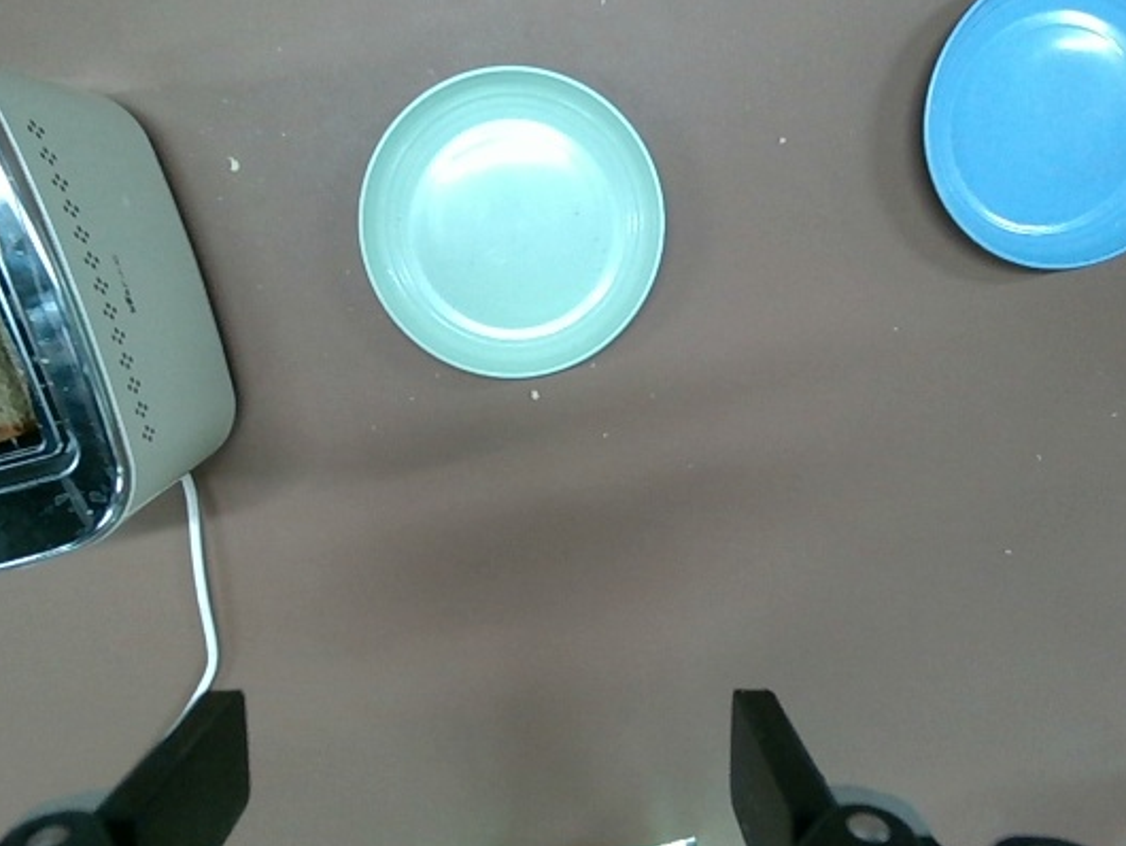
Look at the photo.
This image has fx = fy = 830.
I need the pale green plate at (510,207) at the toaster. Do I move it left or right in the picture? Left
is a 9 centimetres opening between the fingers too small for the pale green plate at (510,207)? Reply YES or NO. YES
